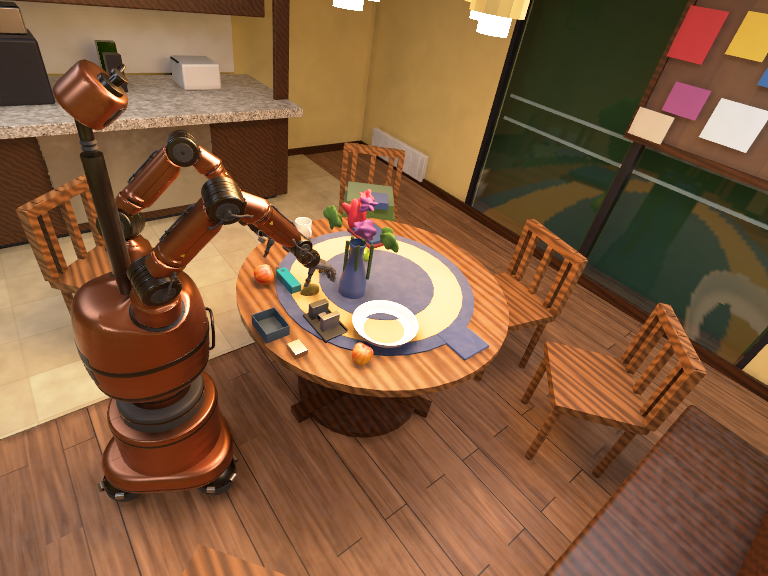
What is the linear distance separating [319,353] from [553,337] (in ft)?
6.86

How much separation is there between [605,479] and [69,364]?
2.94 metres

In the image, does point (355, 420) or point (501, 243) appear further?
point (501, 243)

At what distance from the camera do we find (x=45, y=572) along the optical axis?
63.89 inches

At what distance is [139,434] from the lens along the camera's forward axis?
158.4cm

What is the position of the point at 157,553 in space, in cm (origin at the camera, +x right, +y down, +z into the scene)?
(-90.4, 106.0, 172.3)

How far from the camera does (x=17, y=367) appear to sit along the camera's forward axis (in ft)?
7.50

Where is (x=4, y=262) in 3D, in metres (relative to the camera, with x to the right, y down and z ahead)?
(-2.557, -0.172, 2.908)

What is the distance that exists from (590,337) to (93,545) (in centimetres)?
314.7

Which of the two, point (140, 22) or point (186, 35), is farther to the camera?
point (186, 35)

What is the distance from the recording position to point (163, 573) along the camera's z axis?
167.4cm

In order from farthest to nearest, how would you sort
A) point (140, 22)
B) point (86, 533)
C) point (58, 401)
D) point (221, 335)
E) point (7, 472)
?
point (140, 22), point (221, 335), point (58, 401), point (7, 472), point (86, 533)

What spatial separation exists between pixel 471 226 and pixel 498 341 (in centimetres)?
261.9

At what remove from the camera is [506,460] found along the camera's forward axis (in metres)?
2.29

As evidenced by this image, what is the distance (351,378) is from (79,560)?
1.28 m

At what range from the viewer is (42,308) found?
2635mm

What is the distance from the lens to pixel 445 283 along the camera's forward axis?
7.082 ft

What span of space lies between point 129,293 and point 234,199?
561 millimetres

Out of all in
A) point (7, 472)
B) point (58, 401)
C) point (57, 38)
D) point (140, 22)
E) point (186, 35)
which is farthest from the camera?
point (186, 35)

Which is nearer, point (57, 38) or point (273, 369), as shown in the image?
point (273, 369)

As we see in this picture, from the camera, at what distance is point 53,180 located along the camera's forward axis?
114.68 inches

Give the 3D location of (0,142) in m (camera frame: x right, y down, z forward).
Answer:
(-2.375, -0.901, 2.673)

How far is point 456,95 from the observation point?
4233 millimetres
